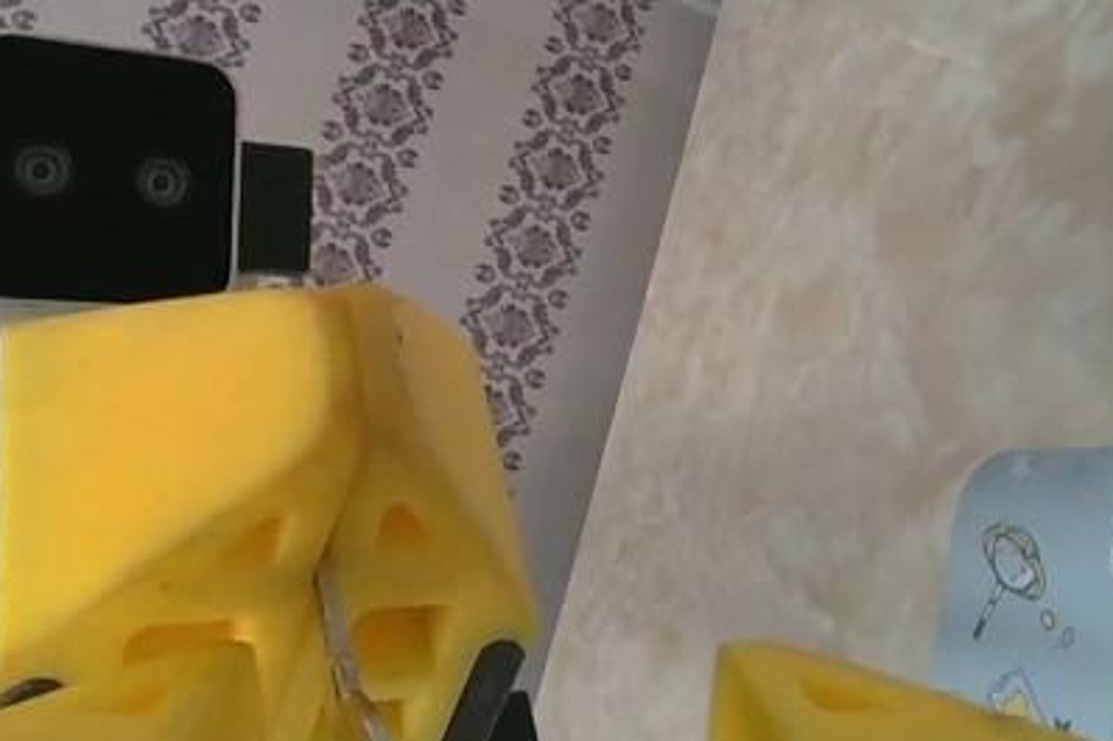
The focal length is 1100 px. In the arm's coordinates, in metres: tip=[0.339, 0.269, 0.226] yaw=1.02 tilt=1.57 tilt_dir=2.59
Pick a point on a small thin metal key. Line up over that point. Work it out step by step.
Small thin metal key: pixel (336, 641)
Spot straight below the gripper: (488, 696)
Offset right in the picture: about -0.002 m
Offset up in the picture: about 0.003 m
Picture right, in the arm's axes = (cos(yaw), sin(yaw)) = (cos(1.02), sin(1.02)) = (0.523, 0.852)
Picture up, in the arm's axes = (-sin(yaw), cos(yaw)) = (-0.852, 0.523)
Move = offset right * picture right + offset up * picture up = -0.002 * (0.523, 0.852) + 0.003 * (-0.852, 0.523) = (-0.004, 0.000) m
Goal = tip + move = (0.339, 0.269) + (-0.004, 0.000) = (0.335, 0.269) m
Distance to move = sqrt((-0.004)^2 + 0.000^2) = 0.004 m
Lined up already (within 0.02 m)? 0.004 < 0.02, so yes
